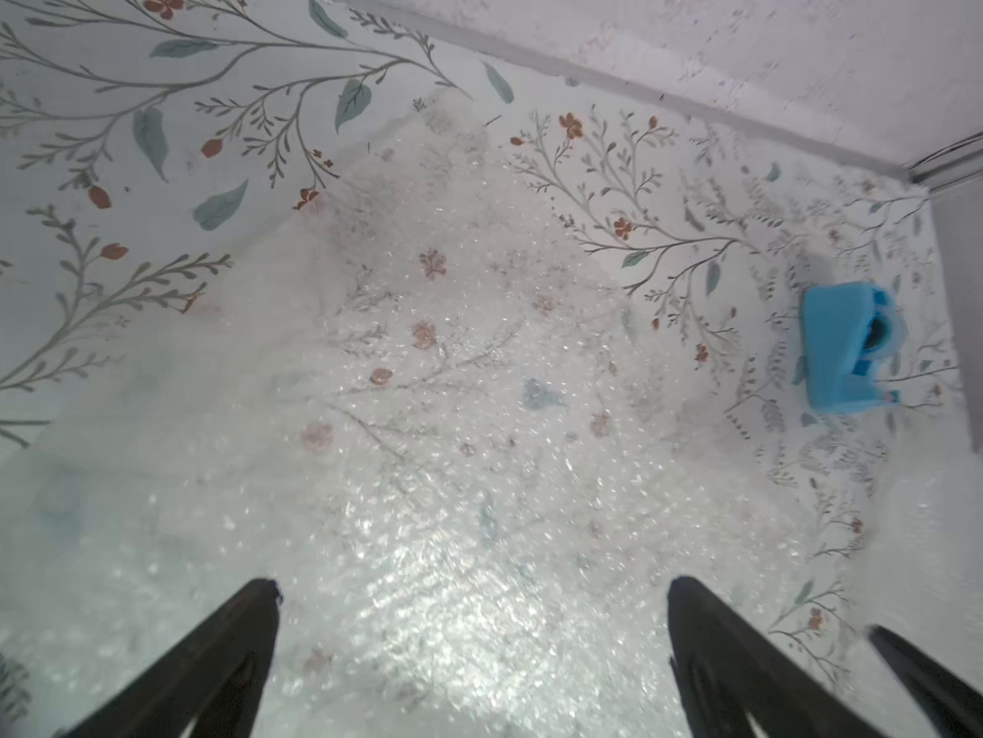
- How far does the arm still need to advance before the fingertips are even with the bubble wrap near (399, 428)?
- around 4 in
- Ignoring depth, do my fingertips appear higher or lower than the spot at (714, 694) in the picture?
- higher
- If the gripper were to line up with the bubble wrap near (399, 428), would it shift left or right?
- left
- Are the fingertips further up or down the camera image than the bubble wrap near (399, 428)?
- down
